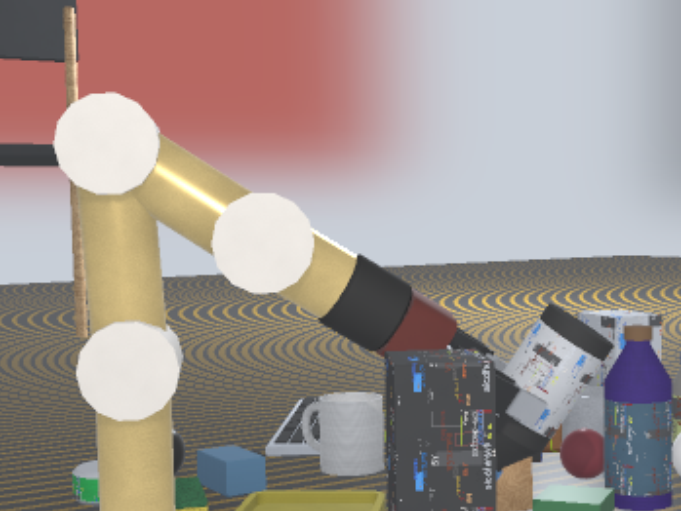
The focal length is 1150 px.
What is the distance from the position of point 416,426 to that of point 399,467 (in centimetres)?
3.0

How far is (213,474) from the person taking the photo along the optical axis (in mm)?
1266

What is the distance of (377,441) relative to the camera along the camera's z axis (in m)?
1.335

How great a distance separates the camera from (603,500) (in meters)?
1.090

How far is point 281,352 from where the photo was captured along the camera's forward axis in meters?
2.539

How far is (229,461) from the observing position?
4.067ft

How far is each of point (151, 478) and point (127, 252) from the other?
178 mm

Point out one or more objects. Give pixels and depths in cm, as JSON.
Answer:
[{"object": "mug", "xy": [348, 433], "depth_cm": 132.0}, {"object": "tray", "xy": [311, 508], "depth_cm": 117.0}]

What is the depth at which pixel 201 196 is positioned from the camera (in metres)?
0.885

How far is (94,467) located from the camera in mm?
1250

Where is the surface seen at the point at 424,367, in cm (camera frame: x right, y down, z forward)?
(5.6, 7.6, 77.1)

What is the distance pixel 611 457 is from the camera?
114.3cm

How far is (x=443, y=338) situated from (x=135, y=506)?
27.4 cm

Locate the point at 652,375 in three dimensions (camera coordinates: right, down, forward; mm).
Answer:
(312, 120, 1127)
